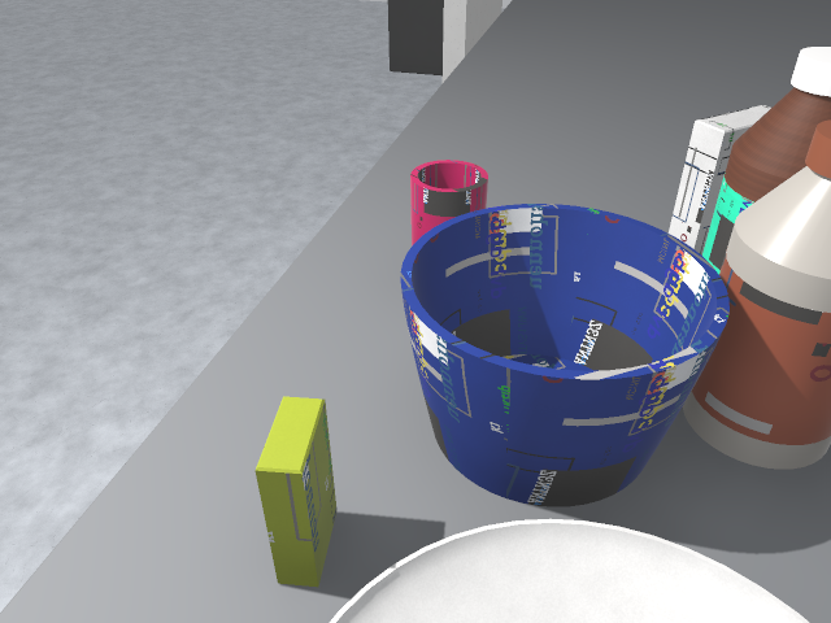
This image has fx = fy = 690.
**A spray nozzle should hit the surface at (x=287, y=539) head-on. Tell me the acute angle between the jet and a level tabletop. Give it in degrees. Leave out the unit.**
0

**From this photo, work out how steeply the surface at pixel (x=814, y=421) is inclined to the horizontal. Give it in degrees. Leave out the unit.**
90

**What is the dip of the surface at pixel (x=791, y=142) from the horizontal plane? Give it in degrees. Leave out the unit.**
58

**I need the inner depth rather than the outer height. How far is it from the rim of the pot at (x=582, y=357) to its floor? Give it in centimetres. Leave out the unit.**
8

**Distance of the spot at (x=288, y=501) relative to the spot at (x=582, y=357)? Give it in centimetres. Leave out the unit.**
18

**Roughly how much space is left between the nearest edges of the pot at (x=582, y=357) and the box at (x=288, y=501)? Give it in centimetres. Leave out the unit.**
4

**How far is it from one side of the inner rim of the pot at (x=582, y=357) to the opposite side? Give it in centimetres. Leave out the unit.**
12

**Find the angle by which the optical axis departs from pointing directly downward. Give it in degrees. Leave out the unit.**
55

